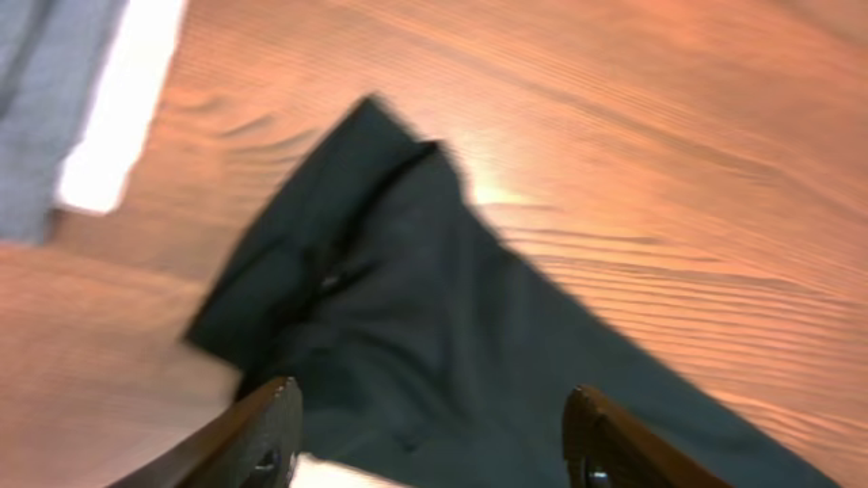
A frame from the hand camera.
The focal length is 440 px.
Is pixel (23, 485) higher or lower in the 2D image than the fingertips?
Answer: Lower.
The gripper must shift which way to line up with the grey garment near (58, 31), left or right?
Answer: Left.
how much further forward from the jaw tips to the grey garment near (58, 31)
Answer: Roughly 18.4 centimetres.
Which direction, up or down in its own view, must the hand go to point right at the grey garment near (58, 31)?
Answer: Up.
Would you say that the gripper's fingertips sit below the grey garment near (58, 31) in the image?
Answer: Yes.
